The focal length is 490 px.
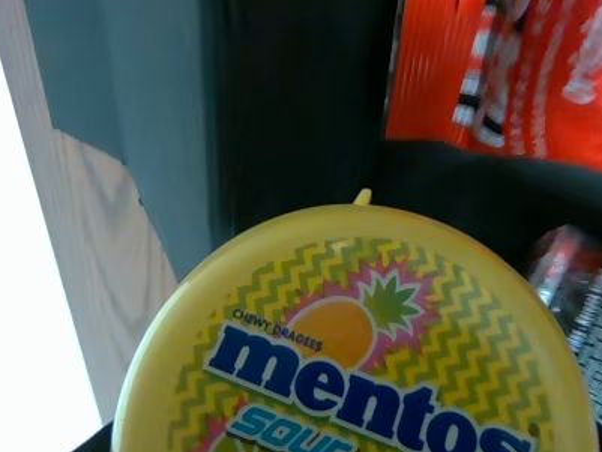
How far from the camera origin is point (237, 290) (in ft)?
0.212

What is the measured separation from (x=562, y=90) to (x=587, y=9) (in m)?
0.018

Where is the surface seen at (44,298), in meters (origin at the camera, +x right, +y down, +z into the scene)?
(-0.238, 0.067, 0.481)

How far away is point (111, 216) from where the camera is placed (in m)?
0.352

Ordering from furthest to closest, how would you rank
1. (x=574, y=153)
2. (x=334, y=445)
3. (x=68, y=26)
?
(x=68, y=26)
(x=574, y=153)
(x=334, y=445)

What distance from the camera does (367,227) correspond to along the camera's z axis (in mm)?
65

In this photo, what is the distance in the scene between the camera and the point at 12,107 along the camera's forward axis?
0.375m

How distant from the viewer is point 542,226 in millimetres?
155

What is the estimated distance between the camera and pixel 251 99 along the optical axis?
12.2 centimetres

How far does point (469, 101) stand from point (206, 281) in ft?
0.319

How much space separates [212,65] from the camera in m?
0.115

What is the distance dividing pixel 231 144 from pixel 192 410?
7.8 centimetres

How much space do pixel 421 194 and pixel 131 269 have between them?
256 millimetres

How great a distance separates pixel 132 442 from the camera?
0.060m

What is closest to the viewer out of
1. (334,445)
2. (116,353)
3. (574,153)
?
(334,445)

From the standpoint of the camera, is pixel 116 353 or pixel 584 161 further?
pixel 116 353

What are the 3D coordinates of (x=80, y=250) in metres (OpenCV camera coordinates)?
(-0.176, 0.019, 0.411)

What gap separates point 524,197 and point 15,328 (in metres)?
0.476

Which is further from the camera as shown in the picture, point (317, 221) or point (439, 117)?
point (439, 117)

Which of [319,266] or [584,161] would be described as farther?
[584,161]

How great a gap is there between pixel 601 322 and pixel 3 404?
1.830 ft

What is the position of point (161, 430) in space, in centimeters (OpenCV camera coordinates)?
(-1.6, 2.4, 6.0)

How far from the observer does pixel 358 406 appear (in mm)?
59
